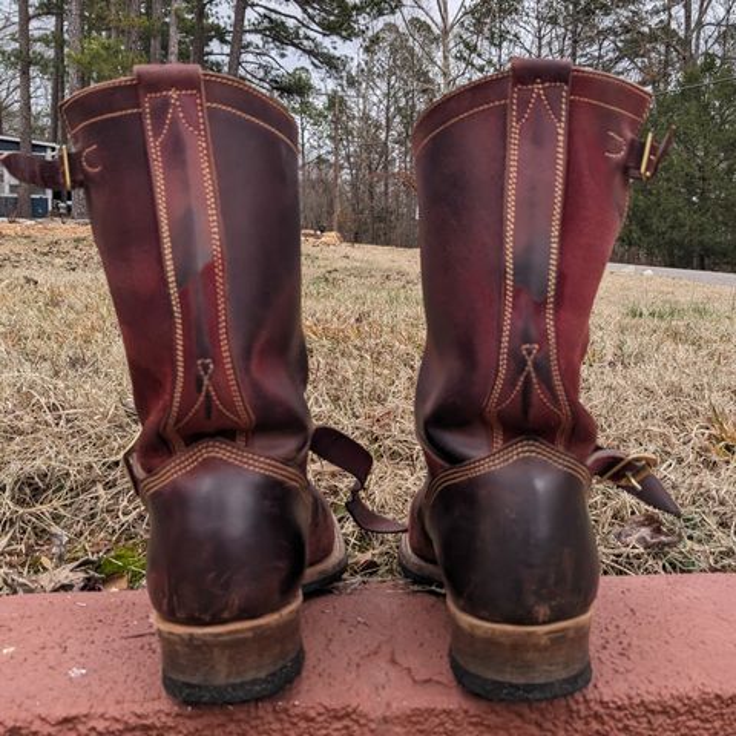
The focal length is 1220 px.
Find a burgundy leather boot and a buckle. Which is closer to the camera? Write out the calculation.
Burgundy leather boot: at (520, 364), depth ≈ 57.4 cm
Buckle: at (635, 473), depth ≈ 63.4 cm
Comparison: 57.4 < 63.4
Answer: burgundy leather boot
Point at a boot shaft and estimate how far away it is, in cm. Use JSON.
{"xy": [198, 255], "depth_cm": 55.7}
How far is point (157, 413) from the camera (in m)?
0.577
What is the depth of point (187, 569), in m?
0.551
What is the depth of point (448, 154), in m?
0.590
